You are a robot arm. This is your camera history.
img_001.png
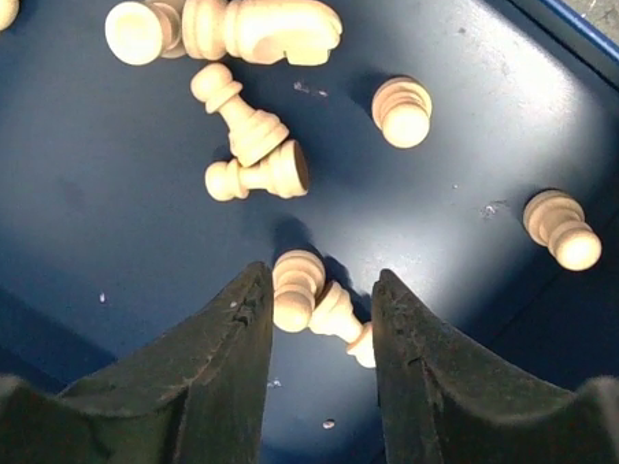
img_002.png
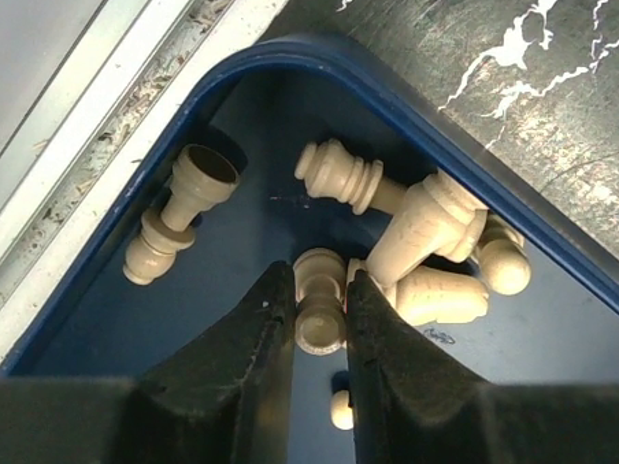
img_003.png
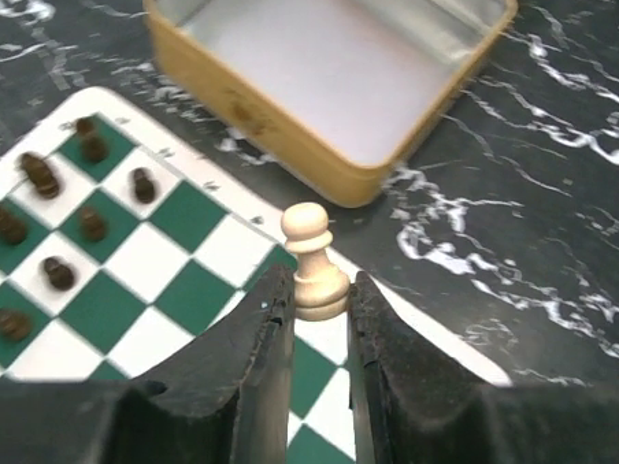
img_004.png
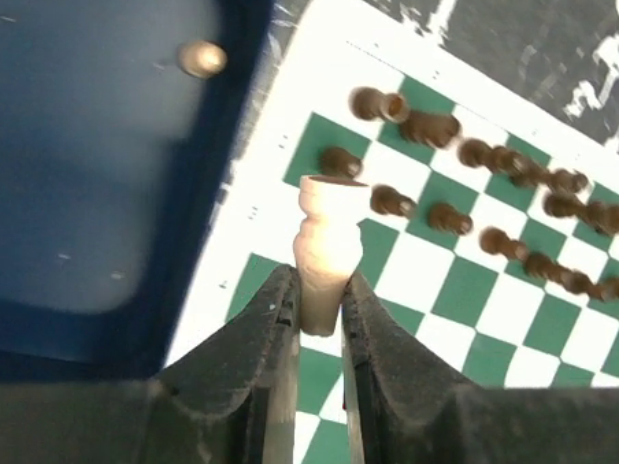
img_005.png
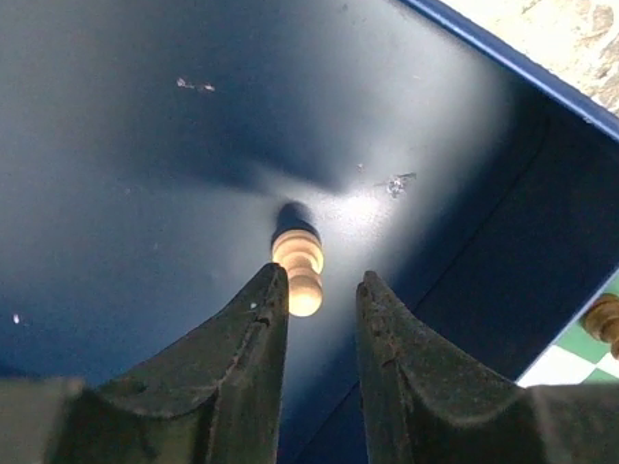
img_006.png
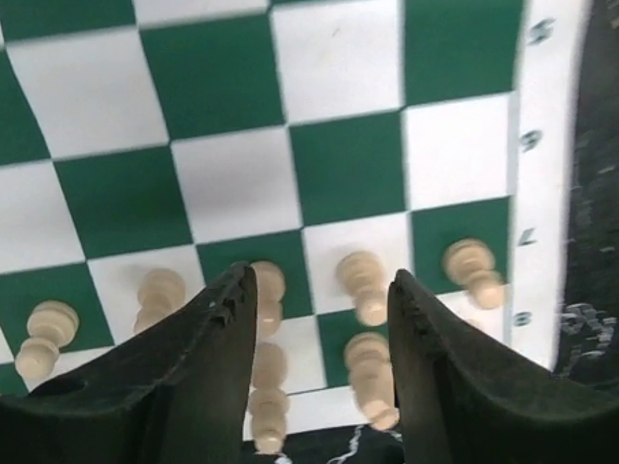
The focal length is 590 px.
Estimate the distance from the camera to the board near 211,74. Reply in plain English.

Roughly 17.4 centimeters from the viewpoint.

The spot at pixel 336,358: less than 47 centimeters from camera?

yes

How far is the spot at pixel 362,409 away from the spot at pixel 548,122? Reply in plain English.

Estimated: 11.3 centimeters.

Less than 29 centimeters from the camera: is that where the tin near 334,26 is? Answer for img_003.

no

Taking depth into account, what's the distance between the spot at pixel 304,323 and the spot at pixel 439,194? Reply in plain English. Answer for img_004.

My estimate is 19.3 centimeters.

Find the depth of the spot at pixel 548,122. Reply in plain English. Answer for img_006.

The spot at pixel 548,122 sits about 19.1 centimeters away.

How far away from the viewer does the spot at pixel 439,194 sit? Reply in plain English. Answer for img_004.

Estimated at 31.7 centimeters.

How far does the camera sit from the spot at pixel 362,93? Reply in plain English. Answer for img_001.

Around 16.2 centimeters.

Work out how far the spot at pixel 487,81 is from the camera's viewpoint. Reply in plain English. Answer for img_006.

About 18.2 centimeters.

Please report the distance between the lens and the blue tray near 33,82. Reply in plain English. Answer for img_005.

Depth: 15.3 centimeters.

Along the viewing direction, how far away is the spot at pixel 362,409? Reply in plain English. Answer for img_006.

19.8 centimeters or so.

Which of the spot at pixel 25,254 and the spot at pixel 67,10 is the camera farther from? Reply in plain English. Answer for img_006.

The spot at pixel 25,254 is the farther one.

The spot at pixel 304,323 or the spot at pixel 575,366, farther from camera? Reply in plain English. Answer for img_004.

The spot at pixel 575,366, it's more distant.

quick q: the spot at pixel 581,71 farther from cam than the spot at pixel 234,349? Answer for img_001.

yes

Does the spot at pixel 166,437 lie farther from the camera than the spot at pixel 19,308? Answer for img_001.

no

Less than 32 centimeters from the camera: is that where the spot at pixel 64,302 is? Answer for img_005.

yes

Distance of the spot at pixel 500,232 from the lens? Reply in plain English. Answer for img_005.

I'd say 16.6 centimeters.

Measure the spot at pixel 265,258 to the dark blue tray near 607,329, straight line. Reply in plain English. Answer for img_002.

I'd say 10.0 centimeters.

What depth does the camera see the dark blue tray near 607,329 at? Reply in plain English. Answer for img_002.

16.7 centimeters.

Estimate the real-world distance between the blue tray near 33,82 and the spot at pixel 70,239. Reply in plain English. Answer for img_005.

~4.6 centimeters

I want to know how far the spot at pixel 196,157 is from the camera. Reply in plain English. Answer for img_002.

It's about 15.2 centimeters away.

